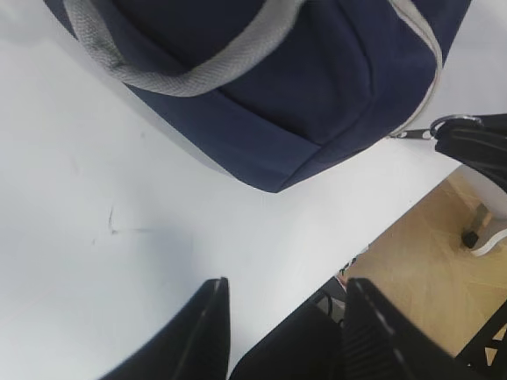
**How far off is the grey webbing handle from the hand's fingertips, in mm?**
144 mm.

